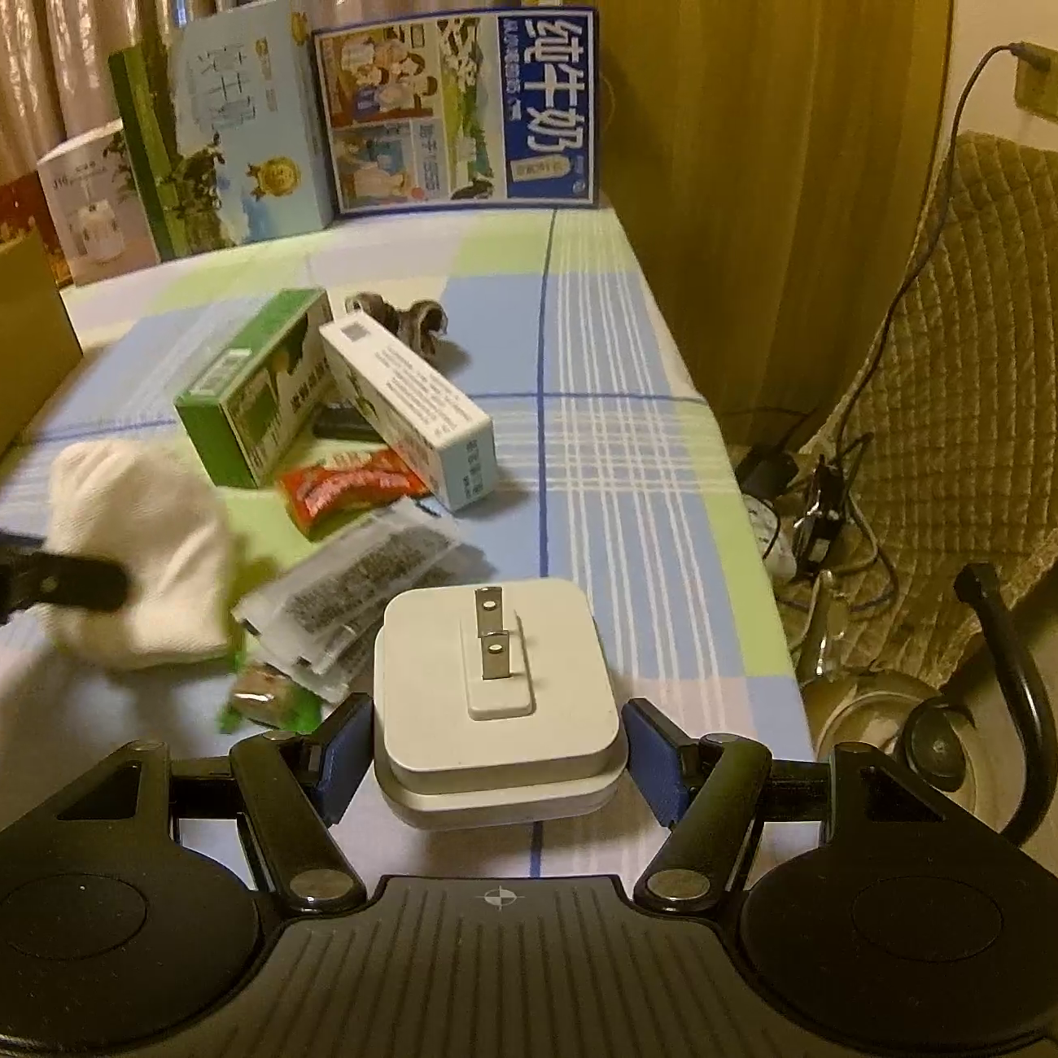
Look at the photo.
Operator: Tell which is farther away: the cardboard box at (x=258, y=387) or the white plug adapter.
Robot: cardboard box
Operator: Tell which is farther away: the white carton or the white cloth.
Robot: white carton
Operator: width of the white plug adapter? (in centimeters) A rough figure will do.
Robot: 5
